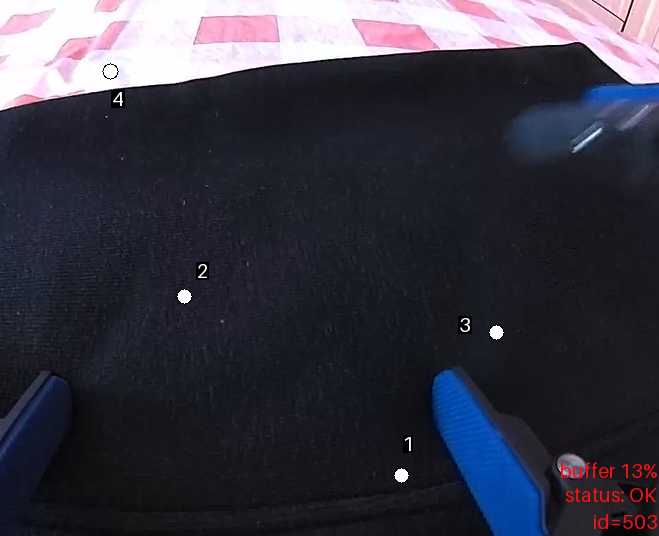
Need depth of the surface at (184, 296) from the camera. Approx. 4.6 inches
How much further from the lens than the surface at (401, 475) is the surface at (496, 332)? Approx. 1.1 inches
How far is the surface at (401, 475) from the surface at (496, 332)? Approx. 2.1 inches
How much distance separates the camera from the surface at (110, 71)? Approx. 8.4 inches
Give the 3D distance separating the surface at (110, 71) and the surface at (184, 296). Approx. 7.0 inches
